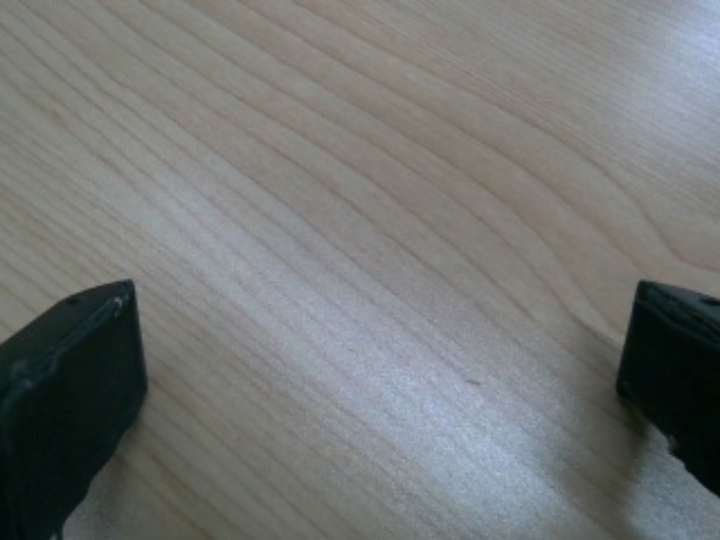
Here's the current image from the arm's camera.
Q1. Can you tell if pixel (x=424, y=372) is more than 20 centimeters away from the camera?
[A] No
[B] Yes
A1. A

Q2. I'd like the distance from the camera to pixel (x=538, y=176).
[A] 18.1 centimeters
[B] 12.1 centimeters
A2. B

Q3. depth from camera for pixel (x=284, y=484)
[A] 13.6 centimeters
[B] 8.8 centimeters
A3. B

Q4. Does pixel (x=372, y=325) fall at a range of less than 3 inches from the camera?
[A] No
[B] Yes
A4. A

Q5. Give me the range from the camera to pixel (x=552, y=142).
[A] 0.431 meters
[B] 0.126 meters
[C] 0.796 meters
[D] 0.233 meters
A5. B

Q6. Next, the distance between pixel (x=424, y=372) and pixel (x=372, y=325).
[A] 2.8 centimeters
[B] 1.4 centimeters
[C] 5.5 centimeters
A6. B

